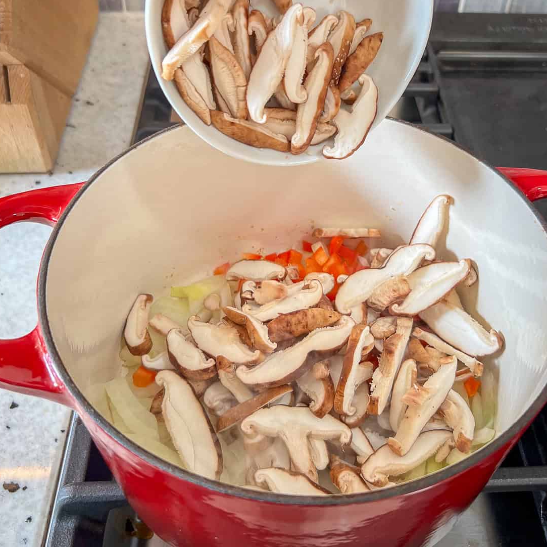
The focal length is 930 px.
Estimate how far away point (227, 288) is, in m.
0.563
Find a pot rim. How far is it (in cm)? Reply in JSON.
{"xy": [299, 498], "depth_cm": 34.8}
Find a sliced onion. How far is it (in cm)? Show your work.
Location: (130, 409)
Edges: (108, 382), (153, 439)
Size in pixels = √((153 - 108)² + (439 - 382)²) = 73 px
True size ≈ 3.8 cm
Depth = focal length · true size / size in pixels = 930 · 3.8 / 73 = 48.4 cm
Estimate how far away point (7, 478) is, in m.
0.468
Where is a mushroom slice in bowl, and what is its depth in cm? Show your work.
Location: (272, 63)
Edges: (250, 116), (296, 3)
Size in pixels = √((296 - 250)² + (116 - 3)²) = 122 px
True size ≈ 6.0 cm
Depth = focal length · true size / size in pixels = 930 · 6.0 / 122 = 45.7 cm
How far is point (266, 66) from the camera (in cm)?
45.8
